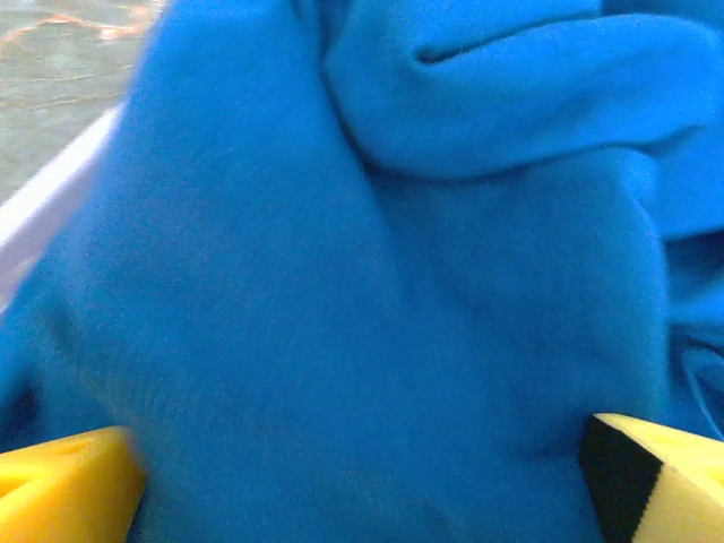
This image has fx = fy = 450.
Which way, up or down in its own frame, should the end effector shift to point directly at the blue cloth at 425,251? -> up
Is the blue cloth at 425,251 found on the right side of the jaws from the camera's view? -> yes
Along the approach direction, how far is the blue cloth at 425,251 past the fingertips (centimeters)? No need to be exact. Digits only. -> 2
